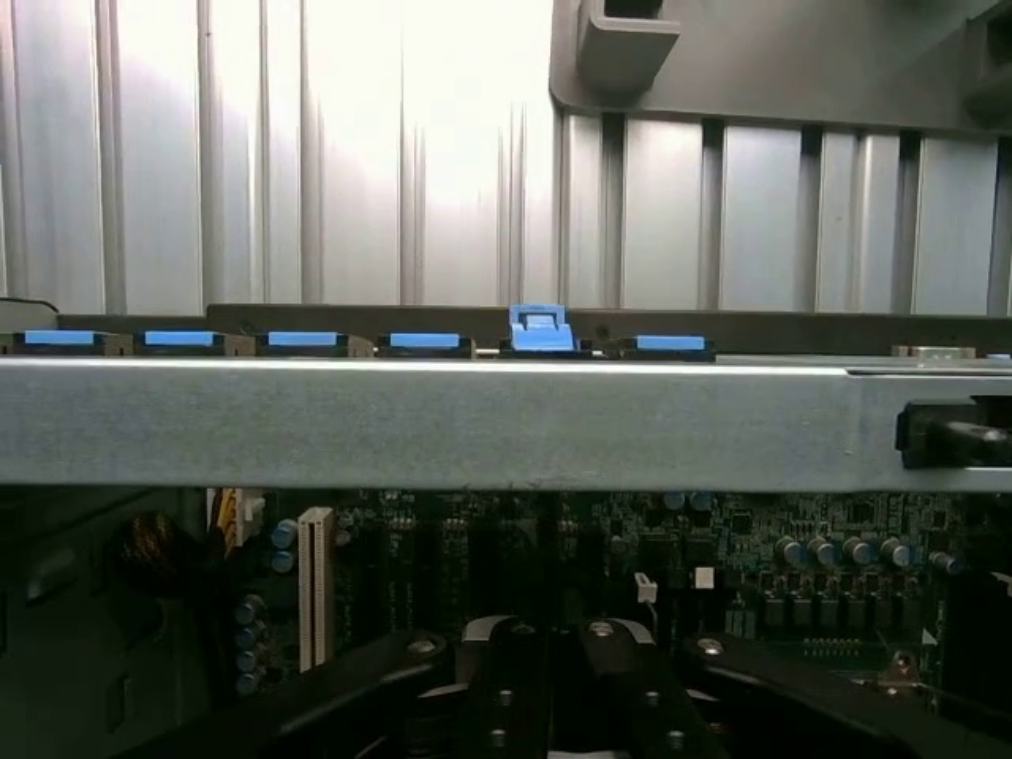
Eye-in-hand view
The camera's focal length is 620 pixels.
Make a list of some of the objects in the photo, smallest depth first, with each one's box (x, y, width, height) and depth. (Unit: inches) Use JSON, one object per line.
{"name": "silver metal bar", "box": [0, 357, 1012, 135], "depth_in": 3.2}
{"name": "blue plastic latch", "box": [22, 329, 74, 17], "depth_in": 4.0}
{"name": "blue plastic latch", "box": [144, 330, 71, 18], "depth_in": 4.0}
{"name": "blue plastic latch", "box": [389, 332, 71, 17], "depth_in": 4.0}
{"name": "blue plastic latch", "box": [636, 335, 71, 18], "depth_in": 4.0}
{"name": "blue plastic latch", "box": [267, 330, 73, 18], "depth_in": 4.0}
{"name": "blue plastic latch", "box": [509, 304, 67, 49], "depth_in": 4.5}
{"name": "white expansion slot", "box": [297, 508, 38, 164], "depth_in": 8.9}
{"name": "blue capacitor", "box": [270, 519, 29, 31], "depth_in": 9.0}
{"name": "blue capacitor", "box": [270, 550, 26, 24], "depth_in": 9.0}
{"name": "blue capacitor", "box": [234, 595, 32, 31], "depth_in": 9.1}
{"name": "blue capacitor", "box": [234, 621, 32, 29], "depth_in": 9.1}
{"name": "blue capacitor", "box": [236, 669, 28, 28], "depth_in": 9.1}
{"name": "blue capacitor", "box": [234, 650, 25, 24], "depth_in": 9.1}
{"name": "green circuit board", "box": [234, 490, 740, 203], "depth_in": 9.3}
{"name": "gray plastic bracket", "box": [550, 0, 462, 134], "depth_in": 9.4}
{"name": "corrugated metal panel", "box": [0, 0, 1012, 315], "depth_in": 9.6}

